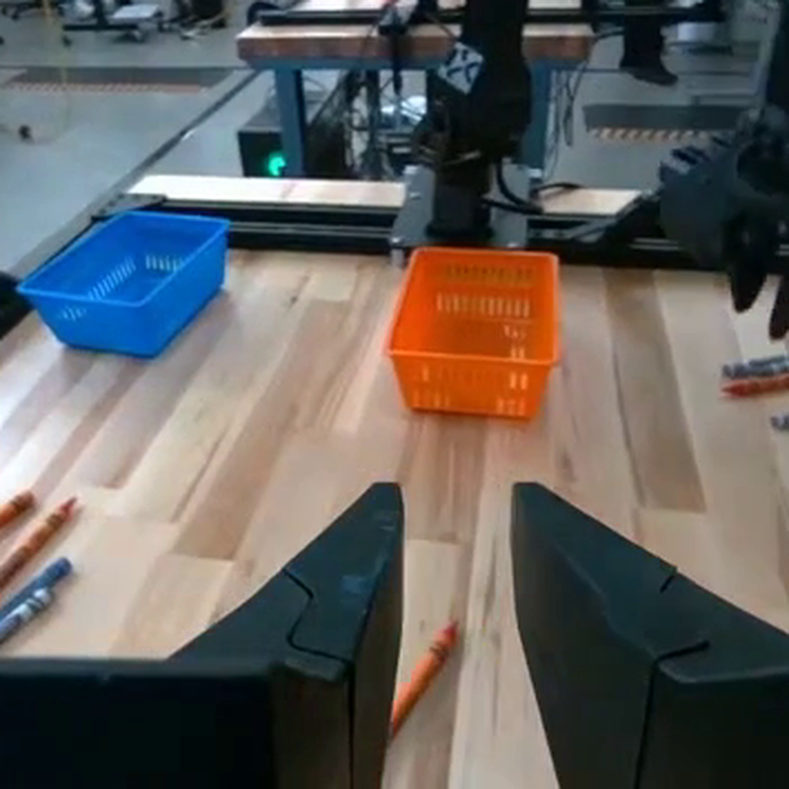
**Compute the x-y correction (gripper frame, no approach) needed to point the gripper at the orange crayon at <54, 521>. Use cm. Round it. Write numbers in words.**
left by twenty-one centimetres and down by sixteen centimetres

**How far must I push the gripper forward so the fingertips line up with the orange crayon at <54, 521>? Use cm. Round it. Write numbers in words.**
twenty-eight centimetres

